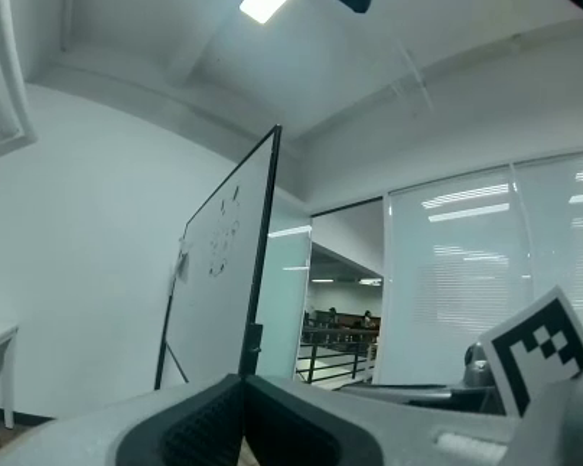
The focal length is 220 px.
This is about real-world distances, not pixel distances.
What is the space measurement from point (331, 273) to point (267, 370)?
190.9 cm

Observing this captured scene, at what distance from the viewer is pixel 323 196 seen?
2.718 m

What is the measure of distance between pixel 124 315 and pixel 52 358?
23.67 inches

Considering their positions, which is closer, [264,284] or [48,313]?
[48,313]

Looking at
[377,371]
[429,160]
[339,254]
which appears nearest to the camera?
[377,371]

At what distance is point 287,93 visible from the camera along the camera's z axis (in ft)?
7.855

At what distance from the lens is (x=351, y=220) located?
316.8 cm

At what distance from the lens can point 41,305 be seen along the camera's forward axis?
0.752 meters

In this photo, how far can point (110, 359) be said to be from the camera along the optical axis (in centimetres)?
98.6

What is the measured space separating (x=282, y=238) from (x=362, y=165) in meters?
1.240

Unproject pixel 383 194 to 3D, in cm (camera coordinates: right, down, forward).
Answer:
(89.6, -39.0, 216.4)

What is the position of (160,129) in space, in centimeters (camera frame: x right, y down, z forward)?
(-106.4, -94.4, 161.3)

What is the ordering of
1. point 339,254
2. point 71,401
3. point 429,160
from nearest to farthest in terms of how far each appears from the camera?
point 71,401, point 429,160, point 339,254

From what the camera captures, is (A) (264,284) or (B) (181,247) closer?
(B) (181,247)

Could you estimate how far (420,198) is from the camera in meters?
1.927

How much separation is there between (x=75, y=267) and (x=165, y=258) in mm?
644

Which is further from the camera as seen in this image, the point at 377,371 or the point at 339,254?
the point at 339,254

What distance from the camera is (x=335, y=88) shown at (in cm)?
230.3

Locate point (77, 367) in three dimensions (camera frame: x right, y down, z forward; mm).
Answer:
(-1376, 851, 813)

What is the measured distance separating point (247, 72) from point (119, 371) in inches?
118.90

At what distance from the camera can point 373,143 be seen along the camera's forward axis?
2.482 m

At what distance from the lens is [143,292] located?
1.269 meters

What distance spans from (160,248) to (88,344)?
86.8cm
